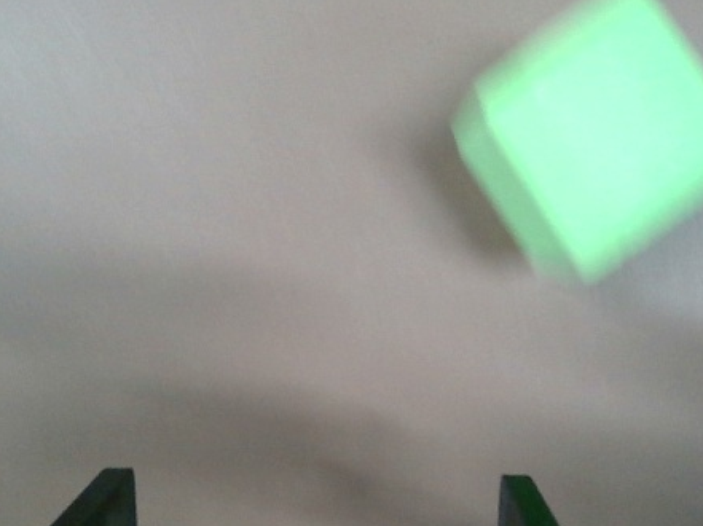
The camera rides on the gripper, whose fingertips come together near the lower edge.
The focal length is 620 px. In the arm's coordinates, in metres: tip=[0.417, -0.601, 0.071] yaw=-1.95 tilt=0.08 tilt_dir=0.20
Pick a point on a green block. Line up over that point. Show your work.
Green block: at (598, 136)
Where the gripper would land: (341, 424)
Gap right in the picture ≈ 0.081 m
Gap up in the picture ≈ 0.099 m
Picture right, in the arm's axes = (cos(yaw), sin(yaw)) = (cos(-1.95), sin(-1.95)) = (-0.370, -0.929)
Picture up, in the arm's axes = (-sin(yaw), cos(yaw)) = (0.929, -0.370)
Move = gap right × picture right + gap up × picture up = 0.081 × (-0.370, -0.929) + 0.099 × (0.929, -0.370) = (0.062, -0.112) m
Goal = tip + move = (0.417, -0.601) + (0.062, -0.112) = (0.479, -0.713) m
Length of the move = √(0.062² + (-0.112)²) = 0.128 m
Lined up before the move (within 0.02 m)? 0.128 ≥ 0.02, so no
